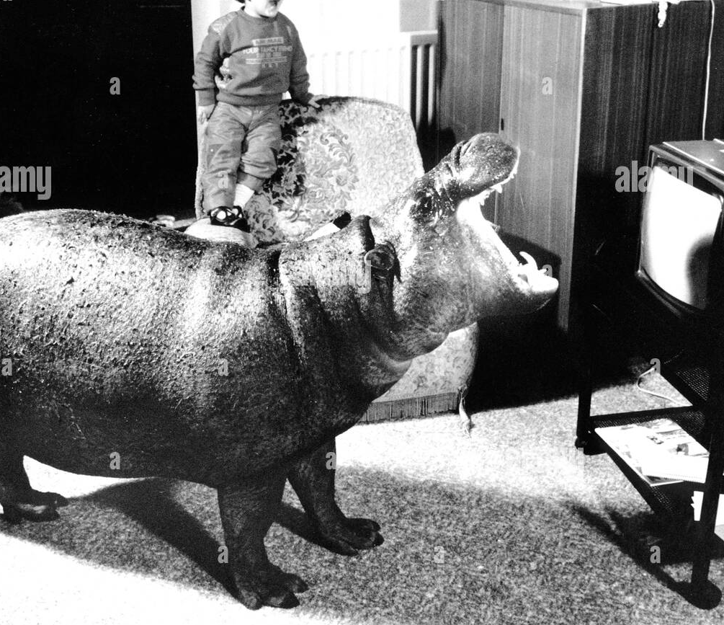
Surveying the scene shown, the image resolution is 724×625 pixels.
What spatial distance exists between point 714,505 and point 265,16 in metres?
1.74

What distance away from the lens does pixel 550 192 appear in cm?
314

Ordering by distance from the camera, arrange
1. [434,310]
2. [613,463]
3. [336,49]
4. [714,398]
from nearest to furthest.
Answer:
[434,310] → [714,398] → [613,463] → [336,49]

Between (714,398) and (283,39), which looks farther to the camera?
(283,39)

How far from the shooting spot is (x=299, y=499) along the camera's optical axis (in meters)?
2.24

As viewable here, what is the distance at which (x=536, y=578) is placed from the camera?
2107mm

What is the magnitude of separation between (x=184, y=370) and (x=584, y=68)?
179 centimetres

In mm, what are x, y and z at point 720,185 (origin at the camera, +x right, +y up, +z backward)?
(759, 268, -2091)

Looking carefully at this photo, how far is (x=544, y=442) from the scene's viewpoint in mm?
2769

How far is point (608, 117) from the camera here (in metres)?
2.99

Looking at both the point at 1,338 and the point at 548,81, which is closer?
the point at 1,338

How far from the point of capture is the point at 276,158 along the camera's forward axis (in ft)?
9.44

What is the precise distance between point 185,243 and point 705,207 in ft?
3.72

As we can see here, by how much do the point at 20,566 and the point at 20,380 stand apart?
527 millimetres

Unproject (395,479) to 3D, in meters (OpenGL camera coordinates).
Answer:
(0.08, -0.42, -2.50)

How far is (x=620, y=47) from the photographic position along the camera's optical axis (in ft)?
9.71

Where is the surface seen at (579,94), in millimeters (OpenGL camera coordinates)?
(648, 651, -2934)

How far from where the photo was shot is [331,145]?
115 inches

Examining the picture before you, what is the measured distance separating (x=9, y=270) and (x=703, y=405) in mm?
1429

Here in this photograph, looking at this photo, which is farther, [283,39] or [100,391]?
[283,39]

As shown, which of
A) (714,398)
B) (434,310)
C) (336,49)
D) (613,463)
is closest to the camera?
(434,310)

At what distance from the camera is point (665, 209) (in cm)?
230

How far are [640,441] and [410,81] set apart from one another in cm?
193
